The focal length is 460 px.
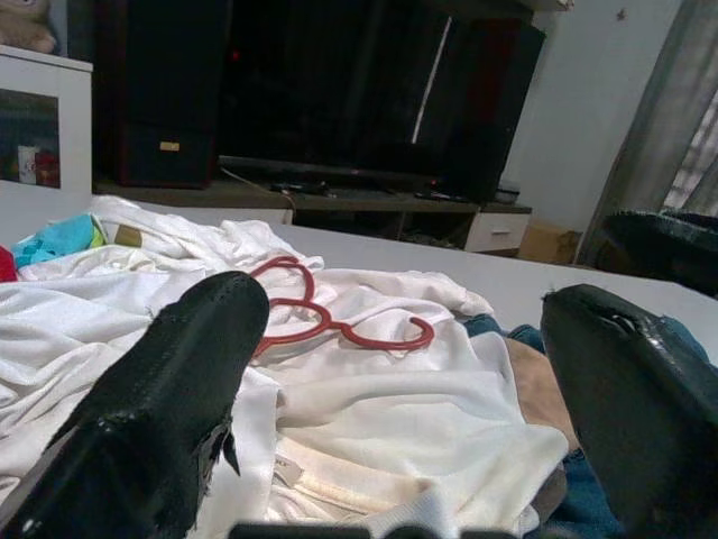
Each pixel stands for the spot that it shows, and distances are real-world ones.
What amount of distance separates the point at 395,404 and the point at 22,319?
207mm

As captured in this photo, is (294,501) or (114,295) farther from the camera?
(114,295)

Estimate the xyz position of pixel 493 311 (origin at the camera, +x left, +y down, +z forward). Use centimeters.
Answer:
(-16.1, 5.4, 56.0)

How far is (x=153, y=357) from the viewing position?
0.214 feet

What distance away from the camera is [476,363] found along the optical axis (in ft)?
1.042

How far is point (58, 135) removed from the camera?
1.054m

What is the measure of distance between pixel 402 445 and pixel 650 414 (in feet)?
0.672

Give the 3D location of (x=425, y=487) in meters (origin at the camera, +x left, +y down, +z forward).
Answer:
(-0.032, 0.110, 0.225)

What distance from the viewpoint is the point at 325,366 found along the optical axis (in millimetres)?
328

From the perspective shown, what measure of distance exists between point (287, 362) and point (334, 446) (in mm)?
87

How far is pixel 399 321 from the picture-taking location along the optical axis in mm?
381

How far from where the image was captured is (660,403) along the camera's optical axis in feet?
0.211

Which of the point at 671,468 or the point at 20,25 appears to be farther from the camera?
the point at 20,25

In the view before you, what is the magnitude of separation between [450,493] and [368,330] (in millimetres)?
159

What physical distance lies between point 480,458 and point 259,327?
187mm

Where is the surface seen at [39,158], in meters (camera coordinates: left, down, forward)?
(0.794, -0.267, 1.107)

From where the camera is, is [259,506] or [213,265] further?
[213,265]

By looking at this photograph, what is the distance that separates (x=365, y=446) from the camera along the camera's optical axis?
0.256 meters

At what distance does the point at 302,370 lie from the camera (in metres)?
0.323

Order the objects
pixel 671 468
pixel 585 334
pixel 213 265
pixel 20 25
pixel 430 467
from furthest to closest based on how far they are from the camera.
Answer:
pixel 20 25 → pixel 213 265 → pixel 430 467 → pixel 585 334 → pixel 671 468

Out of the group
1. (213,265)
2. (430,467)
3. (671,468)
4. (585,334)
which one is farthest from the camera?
(213,265)

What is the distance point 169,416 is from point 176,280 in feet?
0.806

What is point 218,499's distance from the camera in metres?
0.197
